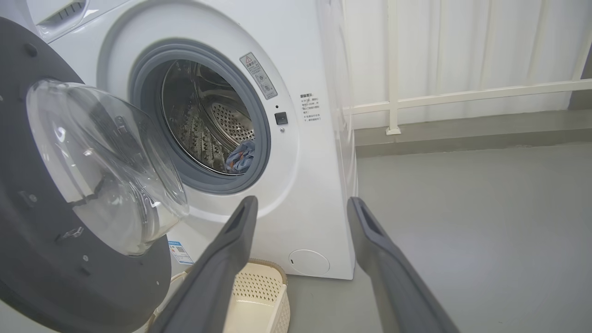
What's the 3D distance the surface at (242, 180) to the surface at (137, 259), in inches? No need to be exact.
11 in
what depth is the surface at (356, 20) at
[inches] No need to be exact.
43 in
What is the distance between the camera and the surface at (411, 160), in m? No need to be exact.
1.13 m
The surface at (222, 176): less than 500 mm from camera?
no
